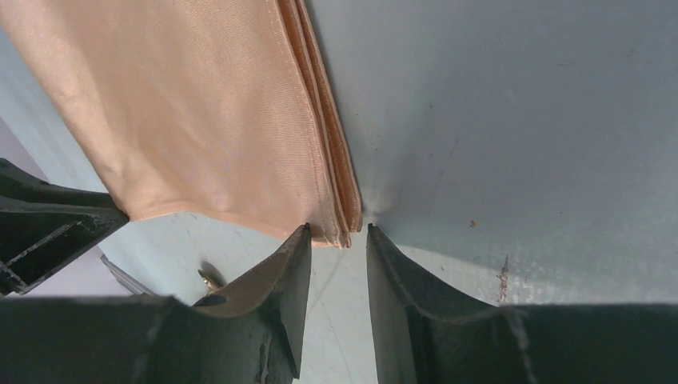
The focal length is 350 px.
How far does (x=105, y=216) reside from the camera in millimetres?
270

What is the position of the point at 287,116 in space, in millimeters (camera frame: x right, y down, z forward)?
(-22, -30, 137)

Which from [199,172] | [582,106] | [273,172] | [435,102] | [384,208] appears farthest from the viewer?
[199,172]

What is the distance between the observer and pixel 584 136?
0.273 feet

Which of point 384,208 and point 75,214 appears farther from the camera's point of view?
point 75,214

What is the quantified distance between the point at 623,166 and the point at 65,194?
1.167 feet

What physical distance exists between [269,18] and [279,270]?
3.33 inches

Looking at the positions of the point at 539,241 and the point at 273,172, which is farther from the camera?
the point at 273,172

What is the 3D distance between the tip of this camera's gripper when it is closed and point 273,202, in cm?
4.2

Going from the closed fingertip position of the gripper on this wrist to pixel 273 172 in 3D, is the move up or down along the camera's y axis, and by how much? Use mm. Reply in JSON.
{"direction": "up", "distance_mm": 26}

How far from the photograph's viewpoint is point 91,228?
266 mm

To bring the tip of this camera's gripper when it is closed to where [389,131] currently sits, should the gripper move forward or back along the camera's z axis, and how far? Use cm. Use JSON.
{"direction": "back", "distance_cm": 3.2}

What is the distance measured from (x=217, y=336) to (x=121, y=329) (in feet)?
0.05

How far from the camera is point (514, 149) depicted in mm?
95

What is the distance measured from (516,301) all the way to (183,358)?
4.74 inches

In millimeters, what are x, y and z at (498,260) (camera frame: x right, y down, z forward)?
(54, 24, 119)

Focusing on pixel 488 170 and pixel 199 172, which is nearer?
pixel 488 170

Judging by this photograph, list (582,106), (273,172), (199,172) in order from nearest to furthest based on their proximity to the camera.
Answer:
(582,106) → (273,172) → (199,172)

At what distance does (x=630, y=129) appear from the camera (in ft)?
0.25

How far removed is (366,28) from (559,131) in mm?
60

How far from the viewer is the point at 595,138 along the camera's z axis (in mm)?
82

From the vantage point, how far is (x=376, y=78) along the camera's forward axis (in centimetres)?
10.9

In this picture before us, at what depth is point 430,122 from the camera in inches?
4.19

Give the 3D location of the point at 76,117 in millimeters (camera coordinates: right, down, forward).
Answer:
(-203, -57, 260)

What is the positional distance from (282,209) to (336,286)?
5.8cm

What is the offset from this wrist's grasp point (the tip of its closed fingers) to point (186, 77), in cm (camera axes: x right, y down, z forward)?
(-7.3, -7.2, 1.5)

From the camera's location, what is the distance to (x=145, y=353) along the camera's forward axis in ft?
0.10
